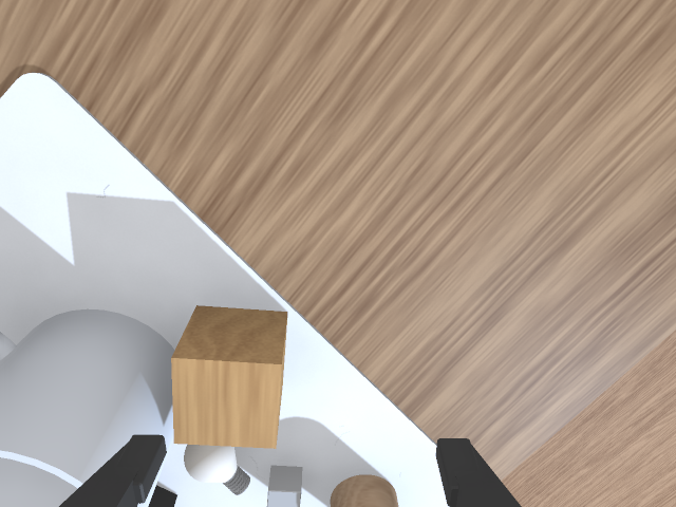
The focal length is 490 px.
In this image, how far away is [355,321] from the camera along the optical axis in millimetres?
251

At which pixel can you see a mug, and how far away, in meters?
(78,401), 0.185 meters

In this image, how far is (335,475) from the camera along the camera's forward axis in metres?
0.287

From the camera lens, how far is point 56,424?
17.3cm

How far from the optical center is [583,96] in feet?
0.700

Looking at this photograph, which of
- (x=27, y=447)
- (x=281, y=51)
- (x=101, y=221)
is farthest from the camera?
(x=101, y=221)

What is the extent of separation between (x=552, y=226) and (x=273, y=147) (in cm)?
13.8

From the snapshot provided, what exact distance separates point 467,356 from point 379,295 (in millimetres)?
61

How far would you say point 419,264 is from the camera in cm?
24.1

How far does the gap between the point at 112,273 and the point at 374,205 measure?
0.423ft

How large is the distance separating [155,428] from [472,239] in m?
0.168

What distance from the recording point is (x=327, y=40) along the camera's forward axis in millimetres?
201

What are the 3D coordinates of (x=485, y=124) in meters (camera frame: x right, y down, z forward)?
(0.065, -0.057, 0.216)

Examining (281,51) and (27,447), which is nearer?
(27,447)

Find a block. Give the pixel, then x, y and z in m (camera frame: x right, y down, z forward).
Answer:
(229, 377), at (-0.045, 0.052, 0.205)

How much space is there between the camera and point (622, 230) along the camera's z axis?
23.8 centimetres

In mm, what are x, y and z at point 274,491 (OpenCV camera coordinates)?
(-35, 130, 266)

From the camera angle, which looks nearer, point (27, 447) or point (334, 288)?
point (27, 447)

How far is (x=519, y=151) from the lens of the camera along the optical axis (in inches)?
8.72

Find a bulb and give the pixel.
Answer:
[216,466]
